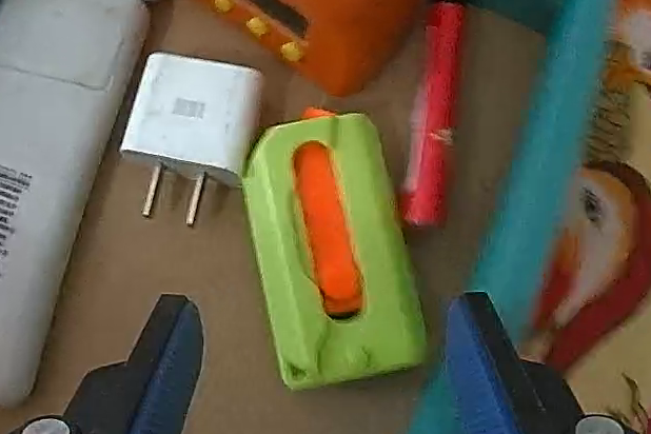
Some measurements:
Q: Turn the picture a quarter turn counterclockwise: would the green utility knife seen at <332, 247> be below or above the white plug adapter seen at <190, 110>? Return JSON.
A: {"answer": "above"}
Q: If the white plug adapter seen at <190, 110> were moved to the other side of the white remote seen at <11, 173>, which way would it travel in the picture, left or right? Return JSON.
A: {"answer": "left"}
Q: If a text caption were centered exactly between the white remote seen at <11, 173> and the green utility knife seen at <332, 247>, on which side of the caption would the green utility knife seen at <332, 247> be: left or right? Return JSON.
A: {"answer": "right"}
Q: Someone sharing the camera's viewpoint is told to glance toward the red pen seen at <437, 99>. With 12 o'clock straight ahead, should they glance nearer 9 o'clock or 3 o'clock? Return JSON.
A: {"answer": "3 o'clock"}
